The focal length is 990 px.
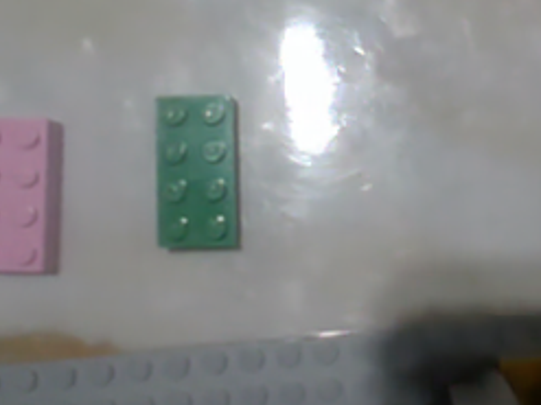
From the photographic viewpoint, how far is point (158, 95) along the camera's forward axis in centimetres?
22.0

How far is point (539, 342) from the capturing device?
210mm

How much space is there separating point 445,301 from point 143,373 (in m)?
0.067

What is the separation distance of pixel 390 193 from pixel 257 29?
4.7 centimetres

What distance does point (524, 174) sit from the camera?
213 mm

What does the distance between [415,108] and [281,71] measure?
0.100 feet

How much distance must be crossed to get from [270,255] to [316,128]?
3.0 cm

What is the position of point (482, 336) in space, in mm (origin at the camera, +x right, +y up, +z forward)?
(46, -29, 212)

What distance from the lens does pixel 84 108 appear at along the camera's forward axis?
0.728ft

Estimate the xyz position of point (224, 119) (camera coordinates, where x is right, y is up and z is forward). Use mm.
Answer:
(-10, 18, 213)

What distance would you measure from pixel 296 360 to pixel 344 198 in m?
0.036

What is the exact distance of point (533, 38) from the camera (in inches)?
8.40

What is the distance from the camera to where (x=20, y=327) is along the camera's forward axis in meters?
0.222

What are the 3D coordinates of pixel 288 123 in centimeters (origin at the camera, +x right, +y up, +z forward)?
(0.4, 1.7, 21.8)

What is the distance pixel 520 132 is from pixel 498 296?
3.6 centimetres

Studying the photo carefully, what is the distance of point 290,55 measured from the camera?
218 mm

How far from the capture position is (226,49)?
0.219 m

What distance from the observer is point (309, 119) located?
217mm
